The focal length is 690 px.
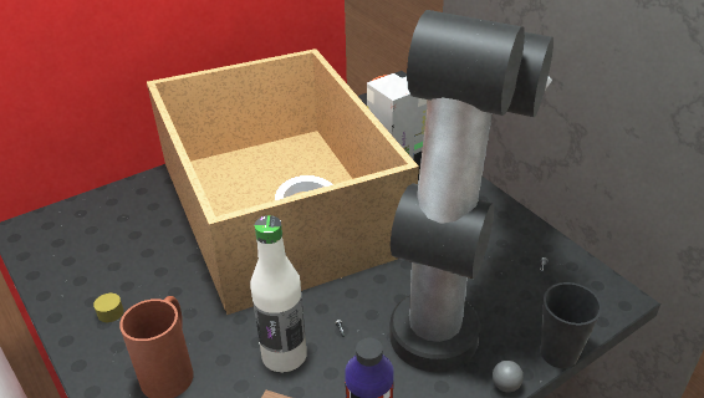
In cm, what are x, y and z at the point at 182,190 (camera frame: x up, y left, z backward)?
(1.2, 26.7, -112.3)

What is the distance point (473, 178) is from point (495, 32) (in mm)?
164

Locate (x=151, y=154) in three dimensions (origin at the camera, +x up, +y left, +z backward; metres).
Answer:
(0.085, 0.386, -1.378)

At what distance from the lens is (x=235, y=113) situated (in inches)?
50.16

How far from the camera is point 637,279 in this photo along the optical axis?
130.6cm

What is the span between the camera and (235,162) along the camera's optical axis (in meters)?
1.290

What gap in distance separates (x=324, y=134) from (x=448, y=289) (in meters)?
0.565

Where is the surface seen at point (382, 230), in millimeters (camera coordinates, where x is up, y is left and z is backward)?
(-47, -45, -1033)

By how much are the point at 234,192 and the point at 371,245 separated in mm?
303

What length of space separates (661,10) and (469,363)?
62.6 cm

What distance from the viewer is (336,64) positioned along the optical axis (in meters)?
1.522

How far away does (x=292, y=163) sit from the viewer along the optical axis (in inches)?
50.55

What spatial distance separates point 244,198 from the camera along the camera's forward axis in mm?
1206

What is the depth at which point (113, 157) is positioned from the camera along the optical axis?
4.382ft

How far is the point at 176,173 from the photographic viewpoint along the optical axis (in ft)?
3.742

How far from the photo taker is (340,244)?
1013mm
